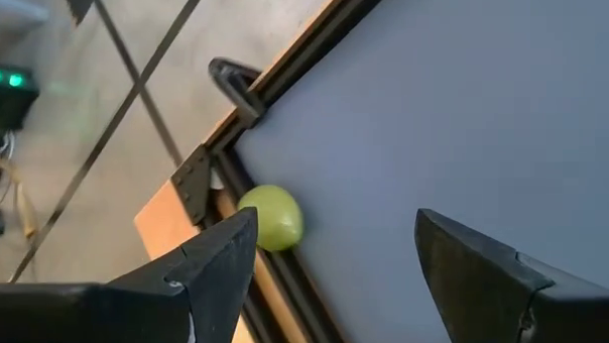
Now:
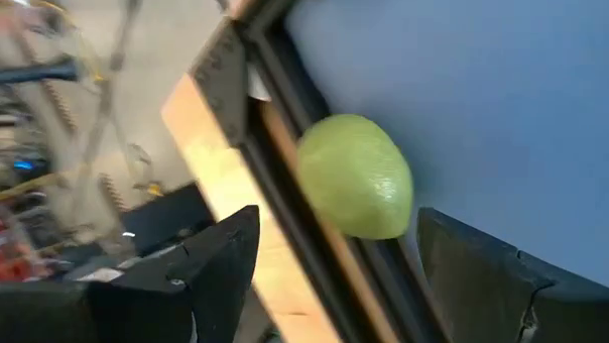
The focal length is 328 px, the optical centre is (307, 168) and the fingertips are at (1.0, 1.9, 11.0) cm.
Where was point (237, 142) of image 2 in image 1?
[199, 219]
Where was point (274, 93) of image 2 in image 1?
[226, 183]
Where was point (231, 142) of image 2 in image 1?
[194, 221]
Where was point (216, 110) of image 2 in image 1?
[185, 202]
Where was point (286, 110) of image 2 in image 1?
[233, 191]
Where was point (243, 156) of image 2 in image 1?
[201, 229]
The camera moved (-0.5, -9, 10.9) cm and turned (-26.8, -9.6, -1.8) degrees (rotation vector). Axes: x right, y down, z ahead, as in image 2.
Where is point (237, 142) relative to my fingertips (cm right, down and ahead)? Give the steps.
In image 1: (199, 219)
Lens distortion: small
With the camera's turn undone = (199, 219) rotated by (26.8, 9.6, 1.8) degrees = (256, 60)
Disparity in y = 60 − 142 = -82 px
Pixels from centre = 60 − 168 = -108 px
Depth = (focal length × move down − pixels from centre × move ahead) / disparity = (328 × (-9) − (-108) × 10.9) / (-82) = (-2952 − (-1177.2)) / (-82) = -1774.8 / (-82) = 21.6 cm
Right of the camera = (x − centre x) × depth / focal length = (237 − 307) × 21.6 / 328 = -4.6 cm
Down from the camera = (y − centre y) × depth / focal length = (142 − 168) × 21.6 / 328 = -1.7 cm
Offset = (right, down, depth) − fingertips = (-4.6, -1.7, 21.6) − (1.0, 1.9, 11.0) = (-5.6, -3.6, 10.6) cm
If I closed now, would that point be between the fingertips? no
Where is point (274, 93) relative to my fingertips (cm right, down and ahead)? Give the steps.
In image 1: (226, 183)
Lens distortion: small
With the camera's turn undone = (226, 183) rotated by (26.8, 9.6, 1.8) degrees = (281, 20)
Disparity in y = 20 − 93 = -73 px
Pixels from centre = 20 − 168 = -148 px
Depth = (focal length × move down − pixels from centre × move ahead) / disparity = (328 × (-9) − (-148) × 10.9) / (-73) = (-2952 − (-1613.2)) / (-73) = -1338.8 / (-73) = 18.3 cm
Right of the camera = (x − centre x) × depth / focal length = (274 − 307) × 18.3 / 328 = -1.8 cm
Down from the camera = (y − centre y) × depth / focal length = (93 − 168) × 18.3 / 328 = -4.2 cm
Offset = (right, down, depth) − fingertips = (-1.8, -4.2, 18.3) − (1.0, 1.9, 11.0) = (-2.8, -6.1, 7.3) cm
If I closed now, would that point be between the fingertips? no
